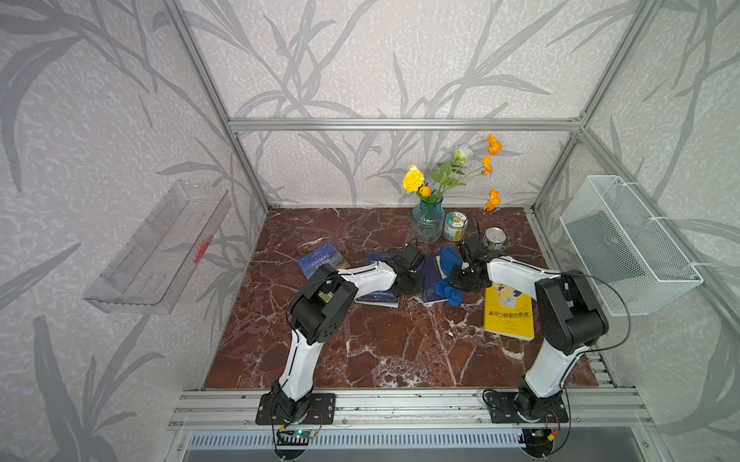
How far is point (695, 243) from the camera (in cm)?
63.3
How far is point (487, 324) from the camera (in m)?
0.90
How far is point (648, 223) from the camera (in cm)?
70.7
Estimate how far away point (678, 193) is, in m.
0.67
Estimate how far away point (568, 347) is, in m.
0.49
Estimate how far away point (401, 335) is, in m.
0.89
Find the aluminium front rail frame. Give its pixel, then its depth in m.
(592, 410), 0.773 m
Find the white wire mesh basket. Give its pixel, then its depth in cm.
(649, 275), 60.1 cm
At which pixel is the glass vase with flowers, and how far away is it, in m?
(428, 218), 1.042 m
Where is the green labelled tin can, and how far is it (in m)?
(456, 221), 1.068 m
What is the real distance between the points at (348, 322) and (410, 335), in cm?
20.2
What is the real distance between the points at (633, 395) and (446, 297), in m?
0.56
